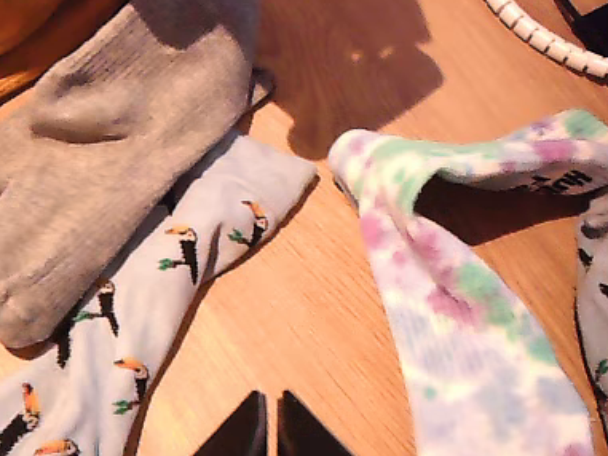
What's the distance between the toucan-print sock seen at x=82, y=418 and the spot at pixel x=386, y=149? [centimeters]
Approx. 16.9 cm

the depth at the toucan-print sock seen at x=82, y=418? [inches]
Approx. 10.9 in

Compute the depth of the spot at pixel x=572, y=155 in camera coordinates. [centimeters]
Approx. 32.4 cm

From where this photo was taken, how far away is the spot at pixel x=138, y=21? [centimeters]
Approx. 34.9 cm

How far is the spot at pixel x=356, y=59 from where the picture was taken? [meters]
Approx. 0.403 m

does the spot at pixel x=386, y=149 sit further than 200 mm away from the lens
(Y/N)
Y

